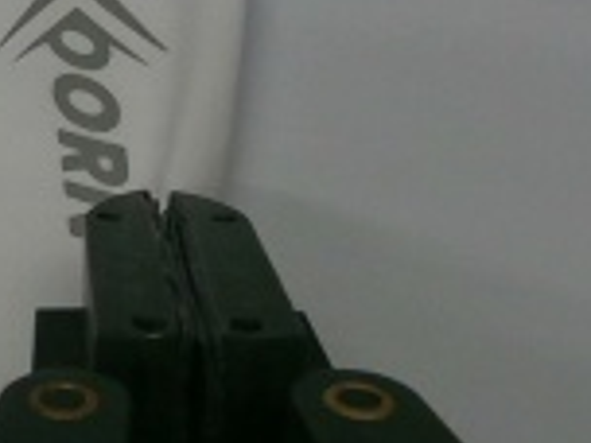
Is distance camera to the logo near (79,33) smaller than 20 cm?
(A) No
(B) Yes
B
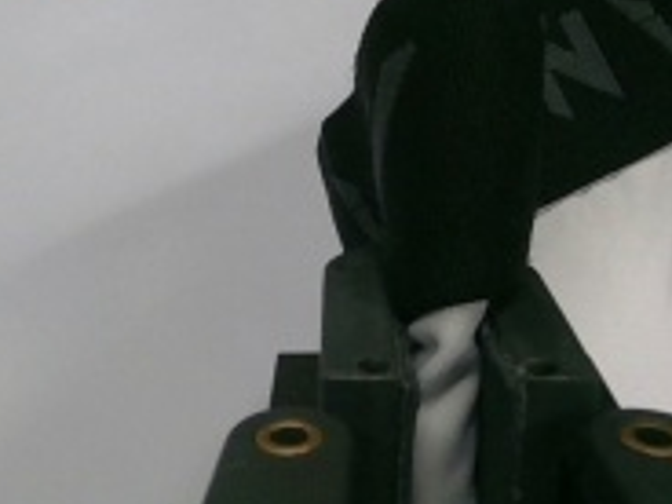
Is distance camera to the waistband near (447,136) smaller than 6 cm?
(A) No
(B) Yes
A
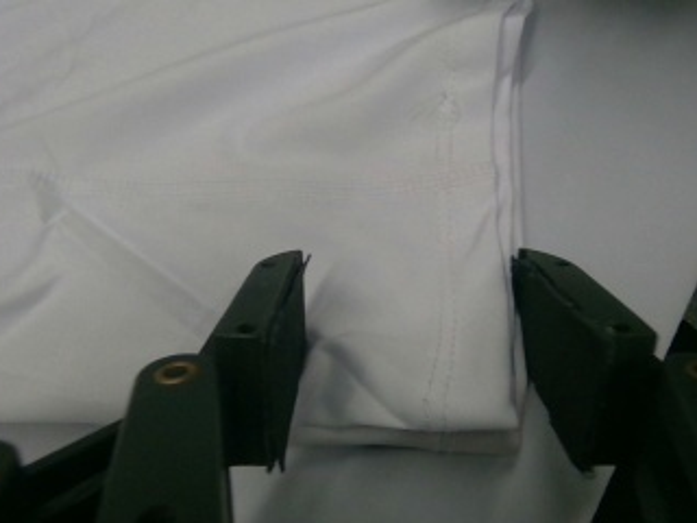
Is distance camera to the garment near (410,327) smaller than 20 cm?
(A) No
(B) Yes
B
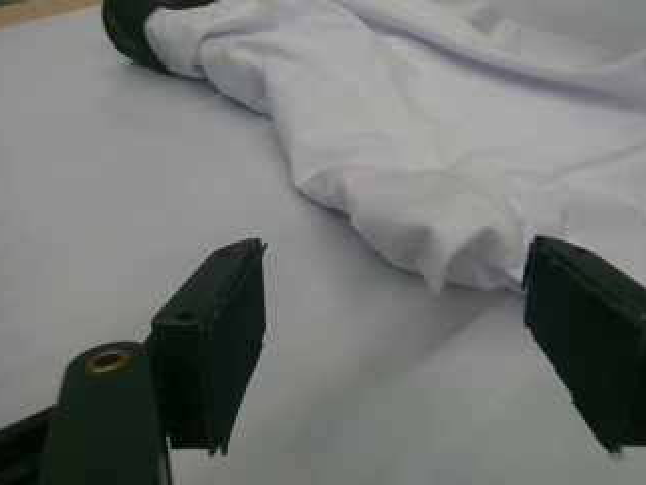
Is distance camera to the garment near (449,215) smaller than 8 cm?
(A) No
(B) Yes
A
